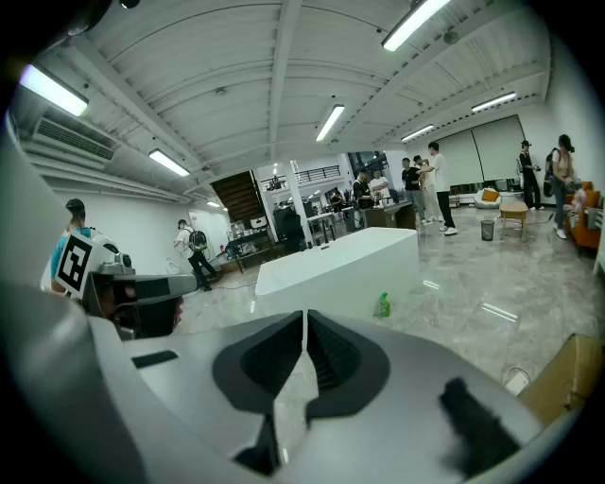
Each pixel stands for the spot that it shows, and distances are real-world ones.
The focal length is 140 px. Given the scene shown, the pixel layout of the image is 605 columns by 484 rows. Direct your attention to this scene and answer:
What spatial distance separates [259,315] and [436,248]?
2.773 metres

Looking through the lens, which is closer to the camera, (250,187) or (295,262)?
(295,262)

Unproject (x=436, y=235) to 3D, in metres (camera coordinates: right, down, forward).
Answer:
(2.498, -0.126, 2.149)

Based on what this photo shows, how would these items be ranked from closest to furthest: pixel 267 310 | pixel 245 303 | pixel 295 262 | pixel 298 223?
pixel 267 310 < pixel 295 262 < pixel 245 303 < pixel 298 223

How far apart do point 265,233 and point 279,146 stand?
7.848 ft

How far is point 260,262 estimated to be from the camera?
4048mm

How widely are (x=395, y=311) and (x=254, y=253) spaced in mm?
3635

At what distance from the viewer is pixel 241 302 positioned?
82.09 inches

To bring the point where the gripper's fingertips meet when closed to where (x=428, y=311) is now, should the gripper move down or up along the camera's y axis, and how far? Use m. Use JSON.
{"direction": "down", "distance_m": 0.516}

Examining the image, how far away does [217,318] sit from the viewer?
69.00 inches

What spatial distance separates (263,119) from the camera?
2.130m

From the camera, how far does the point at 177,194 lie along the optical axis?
314.5cm

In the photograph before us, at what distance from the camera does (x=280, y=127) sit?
2.556m

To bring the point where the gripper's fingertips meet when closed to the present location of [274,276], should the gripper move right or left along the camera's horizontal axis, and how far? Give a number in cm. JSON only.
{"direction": "left", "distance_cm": 24.2}

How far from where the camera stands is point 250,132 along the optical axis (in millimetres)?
2422

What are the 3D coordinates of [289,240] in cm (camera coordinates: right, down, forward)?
(-44.5, -5.2, 405.7)

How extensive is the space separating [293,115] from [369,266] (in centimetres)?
304.4

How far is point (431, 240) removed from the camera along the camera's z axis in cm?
204.9

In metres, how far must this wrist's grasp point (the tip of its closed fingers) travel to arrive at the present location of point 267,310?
0.924

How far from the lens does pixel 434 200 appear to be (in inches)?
112.53

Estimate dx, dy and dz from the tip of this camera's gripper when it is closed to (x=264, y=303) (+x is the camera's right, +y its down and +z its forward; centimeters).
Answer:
(-26.5, 35.5, 77.5)

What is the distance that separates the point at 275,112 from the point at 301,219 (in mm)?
2722

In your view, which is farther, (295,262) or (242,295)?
(242,295)

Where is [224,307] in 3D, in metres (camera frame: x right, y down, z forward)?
(-1.309, 1.060, 2.011)

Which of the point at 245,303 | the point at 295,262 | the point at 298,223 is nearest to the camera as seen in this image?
the point at 295,262

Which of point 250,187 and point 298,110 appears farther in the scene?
point 250,187

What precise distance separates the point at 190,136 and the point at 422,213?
544.6cm
